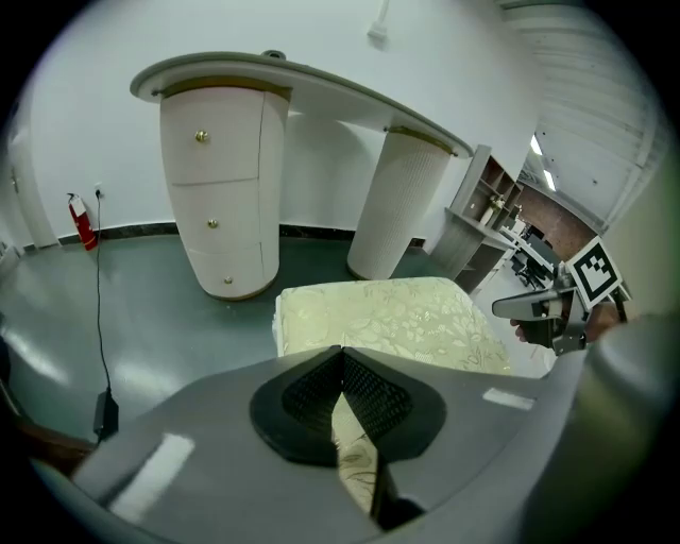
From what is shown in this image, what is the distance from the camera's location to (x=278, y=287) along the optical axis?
2.408 feet

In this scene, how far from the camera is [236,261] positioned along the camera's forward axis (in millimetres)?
494

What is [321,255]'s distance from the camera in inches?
39.29

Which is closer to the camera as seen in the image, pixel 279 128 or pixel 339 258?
pixel 279 128

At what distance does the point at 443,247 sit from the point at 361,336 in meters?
1.500

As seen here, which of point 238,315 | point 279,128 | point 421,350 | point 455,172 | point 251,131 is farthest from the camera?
point 455,172

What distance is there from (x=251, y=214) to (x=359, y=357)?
49.2 centimetres

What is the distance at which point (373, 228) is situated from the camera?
0.727m

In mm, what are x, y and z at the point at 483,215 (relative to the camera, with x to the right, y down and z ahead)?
(1518, -578, 1302)

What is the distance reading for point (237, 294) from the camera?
59.2 centimetres

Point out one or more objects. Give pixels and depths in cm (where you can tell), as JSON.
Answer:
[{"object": "white dressing table", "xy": [298, 80]}, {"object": "stool", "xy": [394, 319], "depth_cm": 17.9}, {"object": "red fire extinguisher", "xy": [81, 224]}]

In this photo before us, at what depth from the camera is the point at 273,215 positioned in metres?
0.534

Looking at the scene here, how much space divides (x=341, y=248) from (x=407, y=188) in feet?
2.054

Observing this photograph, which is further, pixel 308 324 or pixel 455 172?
pixel 455 172

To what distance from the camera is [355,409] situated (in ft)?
0.297

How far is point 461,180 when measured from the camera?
104.1cm

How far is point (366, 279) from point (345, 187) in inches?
23.00

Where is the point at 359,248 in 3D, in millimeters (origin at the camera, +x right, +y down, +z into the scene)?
(105, -115, 829)
